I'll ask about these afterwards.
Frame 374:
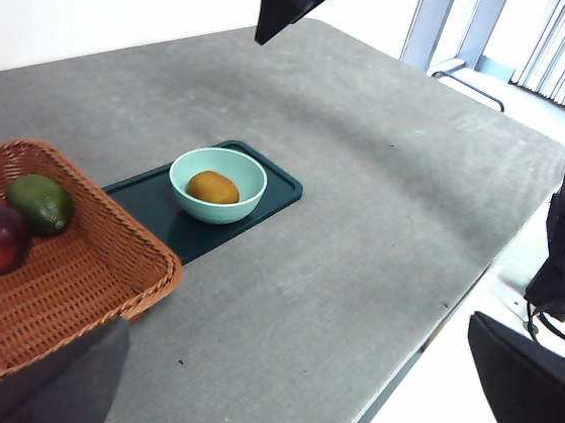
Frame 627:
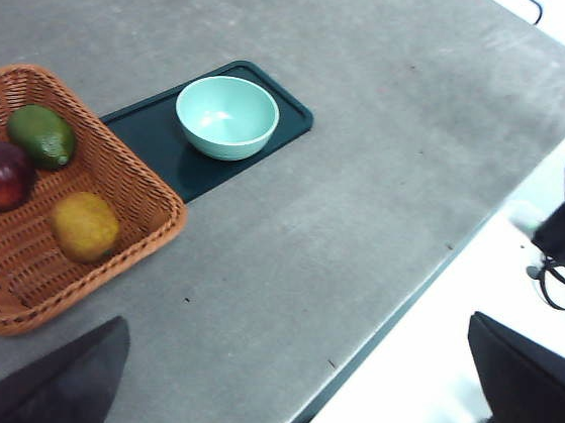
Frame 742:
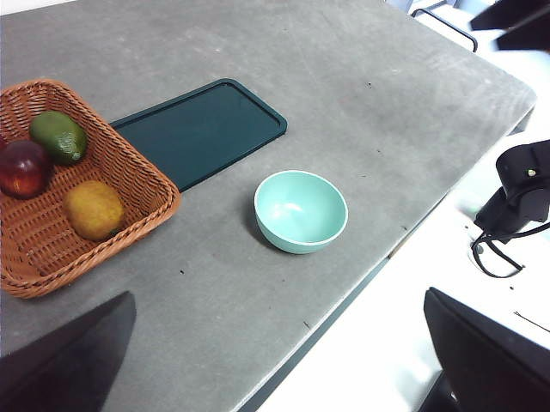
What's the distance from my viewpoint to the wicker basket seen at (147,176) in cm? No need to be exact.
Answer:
46 cm.
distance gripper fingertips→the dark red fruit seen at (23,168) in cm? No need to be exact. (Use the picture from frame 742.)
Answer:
43 cm.
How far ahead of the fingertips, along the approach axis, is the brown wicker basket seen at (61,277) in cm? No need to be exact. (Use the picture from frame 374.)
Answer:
32 cm.
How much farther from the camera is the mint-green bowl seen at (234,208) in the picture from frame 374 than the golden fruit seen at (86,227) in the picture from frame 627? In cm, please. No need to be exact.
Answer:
13 cm.
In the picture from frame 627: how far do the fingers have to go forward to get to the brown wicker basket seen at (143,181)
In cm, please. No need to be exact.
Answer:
34 cm.
